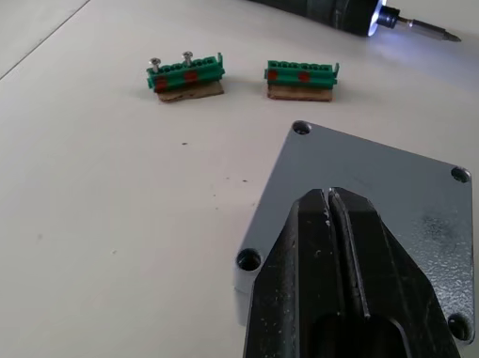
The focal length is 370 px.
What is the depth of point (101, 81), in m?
0.242
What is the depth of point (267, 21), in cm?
30.4
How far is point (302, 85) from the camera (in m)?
0.250
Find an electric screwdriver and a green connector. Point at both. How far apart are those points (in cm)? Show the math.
Electric screwdriver: at (348, 4), depth ≈ 27.8 cm
Green connector: at (281, 73), depth ≈ 24.4 cm
Offset across the image ≈ 7.9 cm
Depth offset = 27.8 − 24.4 = 3.4 cm
Straight-line distance = √(offset across the image² + depth offset²) = √(7.9² + 3.4²) = 8.6 cm
